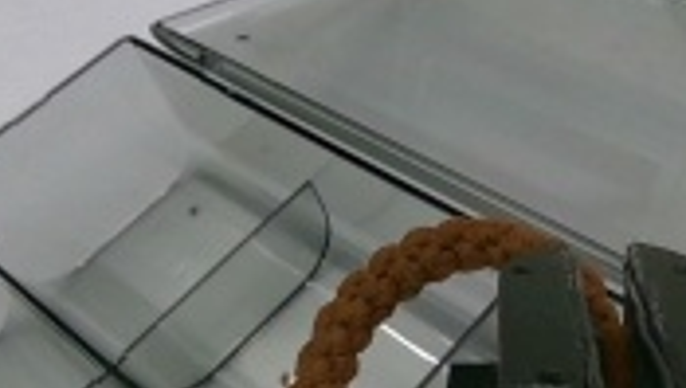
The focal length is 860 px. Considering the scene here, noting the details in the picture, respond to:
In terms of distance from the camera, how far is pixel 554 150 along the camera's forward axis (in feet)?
0.72

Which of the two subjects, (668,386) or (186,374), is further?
(186,374)

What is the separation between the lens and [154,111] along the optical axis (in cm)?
23.9

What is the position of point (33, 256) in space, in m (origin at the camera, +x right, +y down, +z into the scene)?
(-0.075, 0.016, 0.232)

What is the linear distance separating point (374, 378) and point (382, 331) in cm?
1.2

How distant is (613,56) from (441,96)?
50 millimetres

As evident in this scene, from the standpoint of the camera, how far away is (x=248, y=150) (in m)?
0.23

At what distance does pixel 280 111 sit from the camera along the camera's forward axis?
194mm

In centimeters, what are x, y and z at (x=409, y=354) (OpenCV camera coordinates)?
(1.5, 3.6, 19.0)

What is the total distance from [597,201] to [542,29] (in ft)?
0.23

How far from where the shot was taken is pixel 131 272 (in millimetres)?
237

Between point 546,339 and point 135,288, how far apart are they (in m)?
0.17

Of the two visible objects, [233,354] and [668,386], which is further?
[233,354]

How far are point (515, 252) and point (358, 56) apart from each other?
6.84 inches

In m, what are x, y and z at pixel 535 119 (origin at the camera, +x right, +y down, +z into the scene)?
(0.052, -0.020, 0.228)

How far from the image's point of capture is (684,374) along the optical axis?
0.233ft

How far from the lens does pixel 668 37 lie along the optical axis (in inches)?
9.19

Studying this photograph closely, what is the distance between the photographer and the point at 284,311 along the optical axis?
0.21m

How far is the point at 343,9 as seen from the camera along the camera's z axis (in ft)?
0.94

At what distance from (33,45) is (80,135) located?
0.383ft
